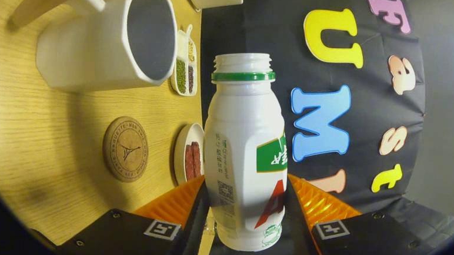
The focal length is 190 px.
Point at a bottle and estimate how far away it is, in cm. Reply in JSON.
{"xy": [243, 128], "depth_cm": 9.7}
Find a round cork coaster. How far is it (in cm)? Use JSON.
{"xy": [126, 143], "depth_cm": 18.5}
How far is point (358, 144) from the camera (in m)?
0.83
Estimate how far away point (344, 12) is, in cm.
77.8
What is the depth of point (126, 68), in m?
0.08
